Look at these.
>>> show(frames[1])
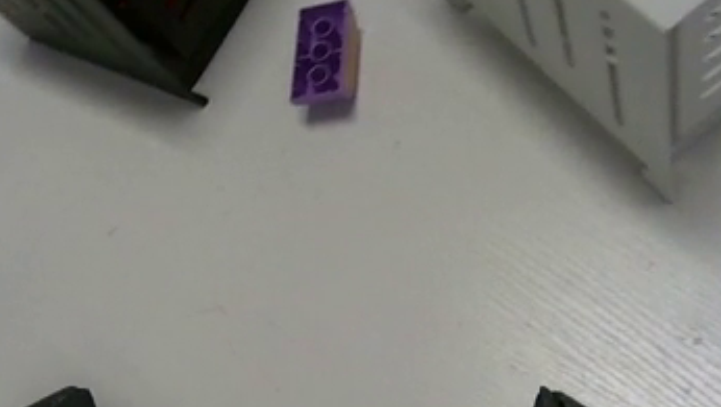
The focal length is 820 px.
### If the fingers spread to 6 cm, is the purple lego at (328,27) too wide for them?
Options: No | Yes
No

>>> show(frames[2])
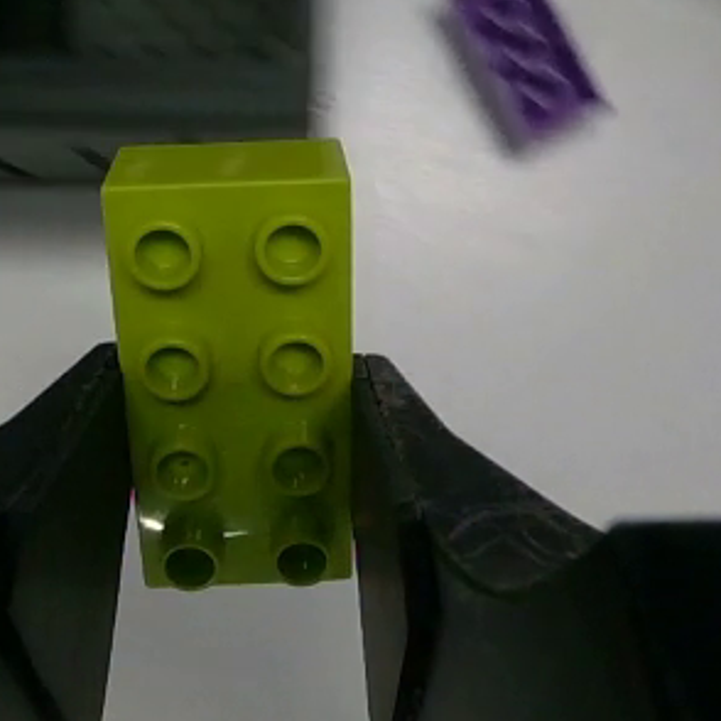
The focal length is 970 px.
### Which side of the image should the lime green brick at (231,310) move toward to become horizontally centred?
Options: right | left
right

